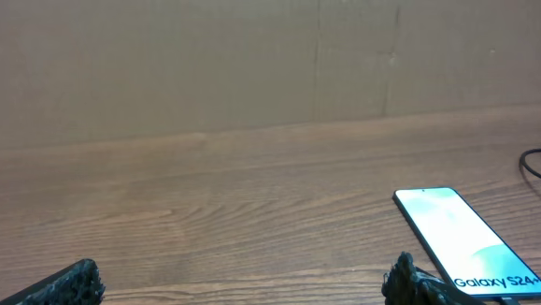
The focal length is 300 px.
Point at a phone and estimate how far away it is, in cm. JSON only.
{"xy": [479, 265], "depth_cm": 28.2}
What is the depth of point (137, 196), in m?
0.438
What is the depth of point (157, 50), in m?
0.551
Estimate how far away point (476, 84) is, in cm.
60.8
